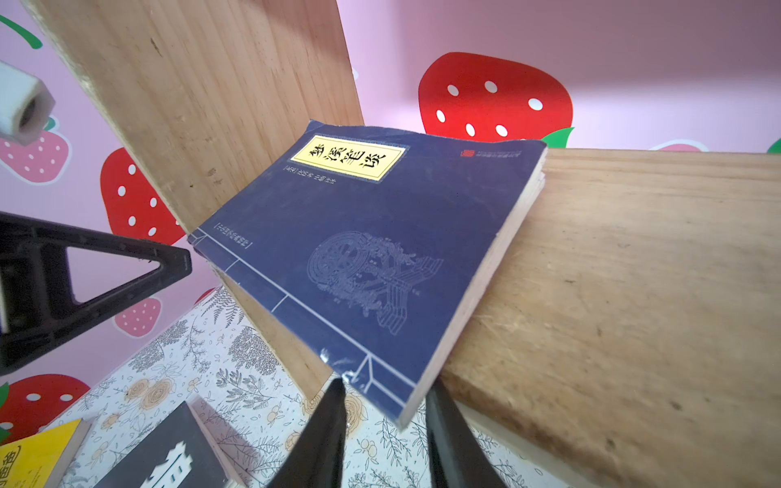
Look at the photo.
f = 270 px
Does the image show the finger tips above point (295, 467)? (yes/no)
yes
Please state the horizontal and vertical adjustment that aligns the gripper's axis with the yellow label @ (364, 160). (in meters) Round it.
left 0.01 m / up 0.05 m
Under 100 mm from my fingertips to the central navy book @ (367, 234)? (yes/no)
yes
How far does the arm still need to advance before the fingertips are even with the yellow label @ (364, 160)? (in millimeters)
110 mm
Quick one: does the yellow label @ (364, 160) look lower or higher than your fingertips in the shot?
higher
